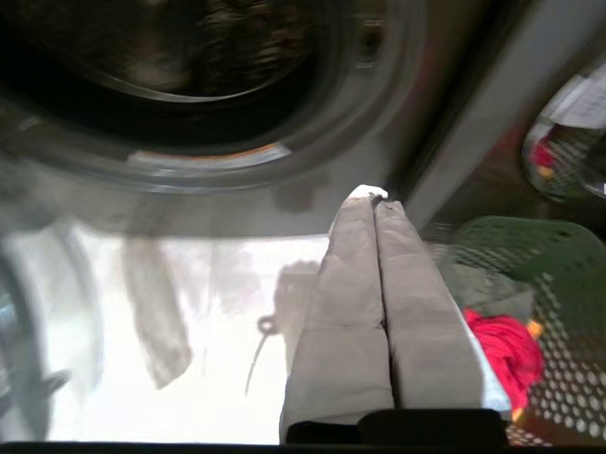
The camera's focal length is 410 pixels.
- Pick the farther one: the spot at (346,166) or the basket @ (562,265).
= basket @ (562,265)
- Is the spot at (62,432) or is the spot at (400,126) the farther one from the camera?
= spot at (62,432)
- I need to know: is the spot at (495,309) nearer the camera than the spot at (211,297) is?
= yes
- depth of the spot at (84,410) relative to the spot at (584,345), how much more
I need it in cm. Just the number.
= 19.2
- Could you work out the distance between the spot at (211,297) and the basket @ (562,265) (cm)? Just the number.
= 71.3
- Give me the direct distance from the spot at (62,432) to the spot at (495,309). I need it in cm. Just the number.
= 87.2
